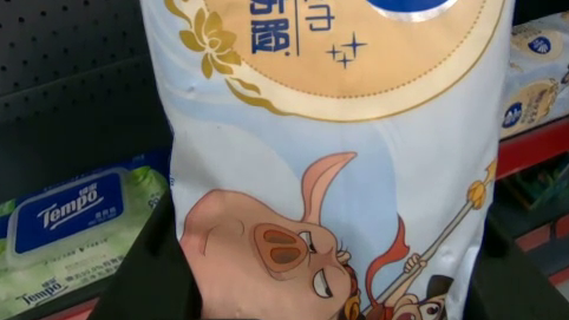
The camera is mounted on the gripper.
Operator: If I'm looking through this camera, how far away is the point at (37, 313)? Report lengths in centimeters.
Robot: 34.3 cm
Operator: camera distance: the point at (27, 315) less than the point at (132, 23)? True or false?
Robot: true
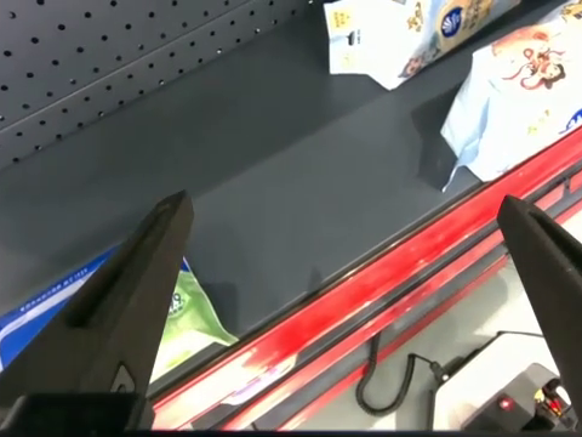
Operator: If I'm looking through this camera, how far away is the point at (346, 111)? Report lengths in centimeters.
Robot: 41.5 cm
Operator: camera distance: the point at (207, 86) less than the point at (528, 37)? True or false?
Robot: false
